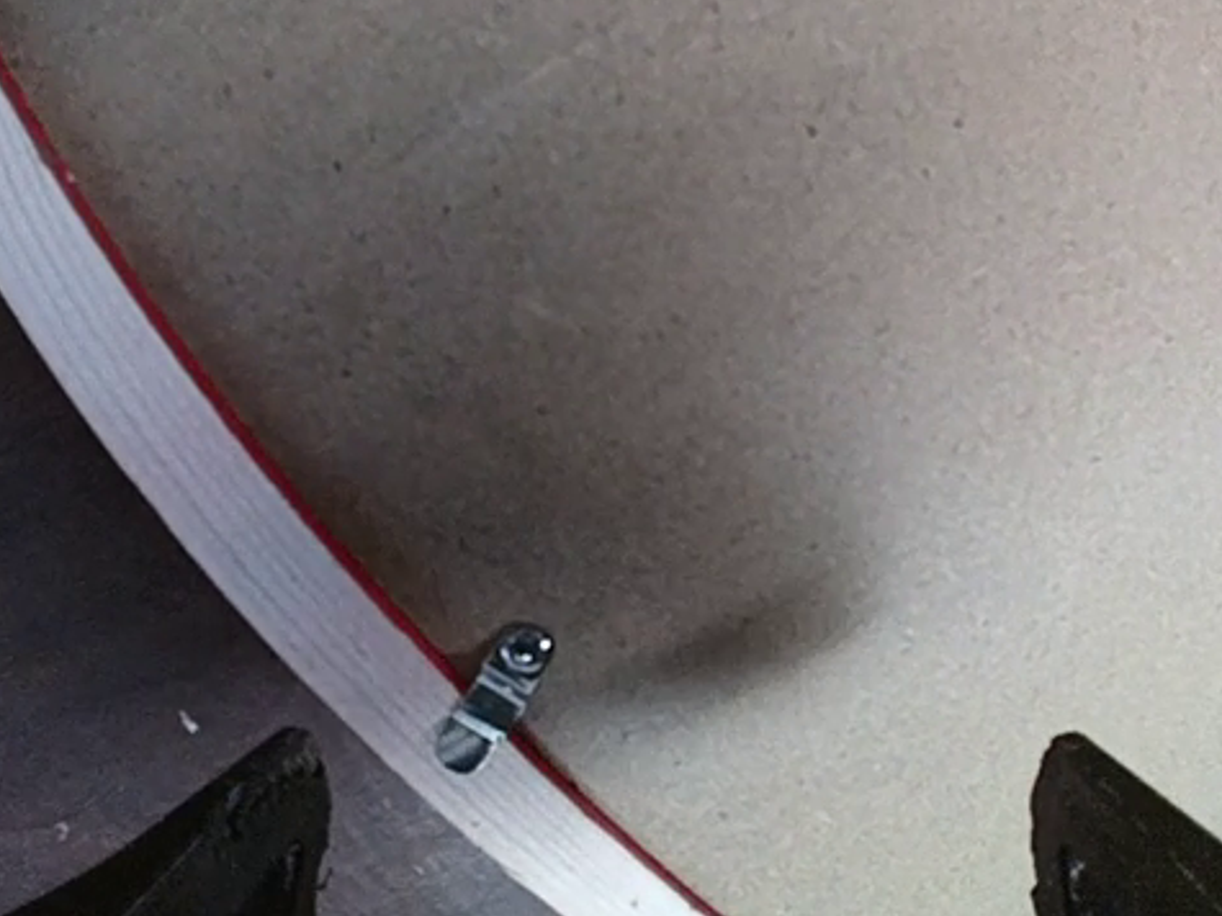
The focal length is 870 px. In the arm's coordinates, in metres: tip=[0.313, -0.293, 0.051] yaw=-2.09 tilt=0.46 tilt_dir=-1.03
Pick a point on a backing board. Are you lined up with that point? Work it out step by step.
Backing board: pixel (729, 551)
Spot straight below the gripper: (637, 704)
Gap right in the image ≈ 0.013 m
Gap up in the image ≈ 0.024 m
Image right, in the arm's axes = (cos(yaw), sin(yaw)) = (cos(-2.09), sin(-2.09)) = (-0.496, -0.868)
Image up, in the arm's axes = (-sin(yaw), cos(yaw)) = (0.868, -0.496)
Move = gap right * image right + gap up * image up = 0.013 * (-0.496, -0.868) + 0.024 * (0.868, -0.496) = (0.014, -0.023) m
Target = tip + move = (0.313, -0.293) + (0.014, -0.023) = (0.327, -0.316) m
Distance to move = sqrt(0.014^2 + (-0.023)^2) = 0.027 m
Lined up (within 0.02 m)? 0.027 >= 0.02, so no
